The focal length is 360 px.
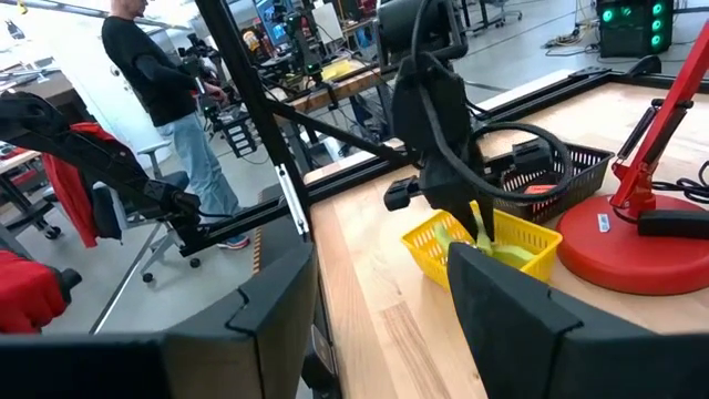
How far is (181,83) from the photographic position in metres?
1.930

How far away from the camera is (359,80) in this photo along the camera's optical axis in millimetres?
1875

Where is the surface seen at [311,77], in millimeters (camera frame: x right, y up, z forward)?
(-227, 673, 2012)

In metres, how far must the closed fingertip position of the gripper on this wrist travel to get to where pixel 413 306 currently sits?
0.342

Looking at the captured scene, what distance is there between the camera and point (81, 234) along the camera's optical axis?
227.2cm

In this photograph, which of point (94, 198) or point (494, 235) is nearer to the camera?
point (494, 235)

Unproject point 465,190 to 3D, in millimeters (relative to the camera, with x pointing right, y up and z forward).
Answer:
(109, 7, 347)

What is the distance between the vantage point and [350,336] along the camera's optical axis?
1.387ft

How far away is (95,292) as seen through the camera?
2.711 meters

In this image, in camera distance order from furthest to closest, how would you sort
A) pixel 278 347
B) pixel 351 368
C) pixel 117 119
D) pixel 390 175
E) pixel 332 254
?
1. pixel 117 119
2. pixel 390 175
3. pixel 332 254
4. pixel 351 368
5. pixel 278 347

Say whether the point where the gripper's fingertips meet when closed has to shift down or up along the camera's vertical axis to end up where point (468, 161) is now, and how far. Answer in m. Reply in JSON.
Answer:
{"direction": "up", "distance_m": 0.052}

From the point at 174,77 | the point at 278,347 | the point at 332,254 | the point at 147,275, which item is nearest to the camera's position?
the point at 278,347

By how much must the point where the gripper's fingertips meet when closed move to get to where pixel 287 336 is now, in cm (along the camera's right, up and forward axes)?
(-2.4, -1.0, -3.4)

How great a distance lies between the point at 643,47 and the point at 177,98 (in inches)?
145.18

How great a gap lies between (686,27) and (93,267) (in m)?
5.456

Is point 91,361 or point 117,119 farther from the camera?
point 117,119

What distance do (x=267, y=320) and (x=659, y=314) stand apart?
0.396m

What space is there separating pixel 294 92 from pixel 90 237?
1.617 m

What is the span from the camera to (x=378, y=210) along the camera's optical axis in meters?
0.650

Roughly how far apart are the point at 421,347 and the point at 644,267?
22.5 centimetres

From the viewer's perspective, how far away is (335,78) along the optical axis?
78.26 inches

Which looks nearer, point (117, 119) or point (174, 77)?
point (174, 77)

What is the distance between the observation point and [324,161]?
2.886m

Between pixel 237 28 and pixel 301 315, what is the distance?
66.7cm

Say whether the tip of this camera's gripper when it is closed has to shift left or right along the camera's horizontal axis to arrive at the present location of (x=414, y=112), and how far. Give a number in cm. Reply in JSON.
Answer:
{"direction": "right", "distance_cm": 4.2}

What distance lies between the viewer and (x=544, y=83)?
2.907 feet

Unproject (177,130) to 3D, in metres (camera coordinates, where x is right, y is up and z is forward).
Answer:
(-0.991, 0.382, 2.036)
